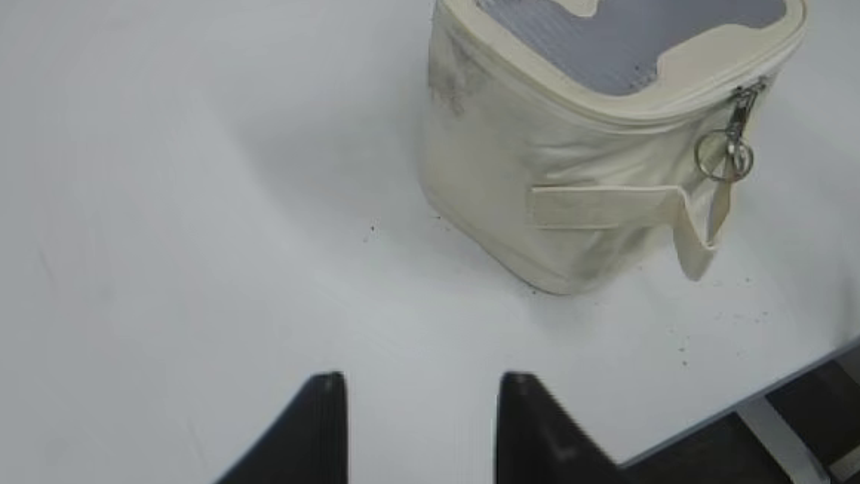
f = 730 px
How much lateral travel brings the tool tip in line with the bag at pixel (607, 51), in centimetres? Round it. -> right by 9 cm
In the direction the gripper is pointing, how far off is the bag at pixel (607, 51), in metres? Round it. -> 0.26 m
